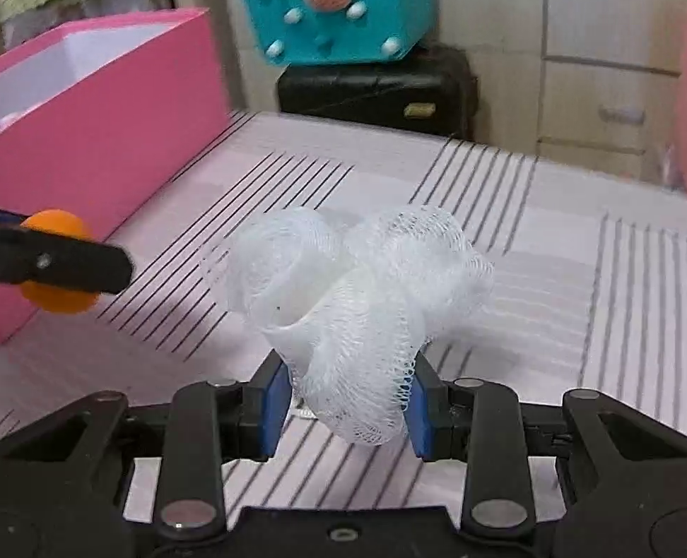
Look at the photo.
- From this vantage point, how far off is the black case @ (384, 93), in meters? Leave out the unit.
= 0.874
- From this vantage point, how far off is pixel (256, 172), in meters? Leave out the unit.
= 0.389
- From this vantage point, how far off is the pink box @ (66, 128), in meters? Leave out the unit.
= 0.285
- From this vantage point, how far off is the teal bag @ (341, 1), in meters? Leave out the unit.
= 0.799
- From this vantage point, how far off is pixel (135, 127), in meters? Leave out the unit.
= 0.344
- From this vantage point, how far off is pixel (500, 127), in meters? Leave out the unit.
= 1.077
